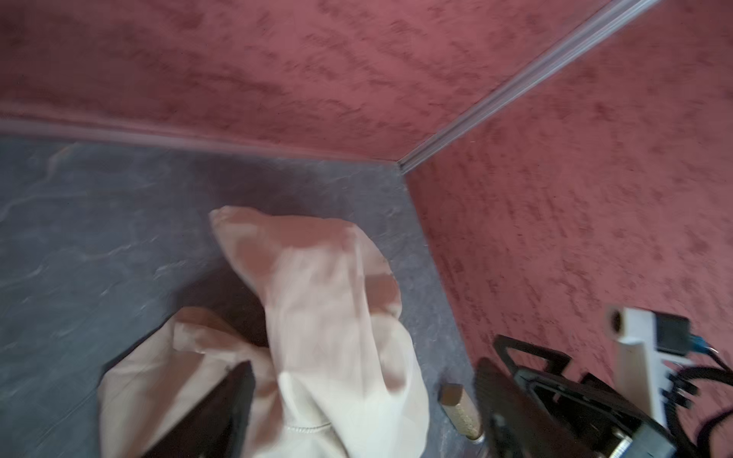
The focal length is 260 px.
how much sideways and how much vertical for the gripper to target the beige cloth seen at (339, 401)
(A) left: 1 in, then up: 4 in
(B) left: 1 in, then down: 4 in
(B) left: 1 in, then down: 4 in
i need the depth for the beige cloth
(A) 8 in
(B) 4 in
(A) 8 in
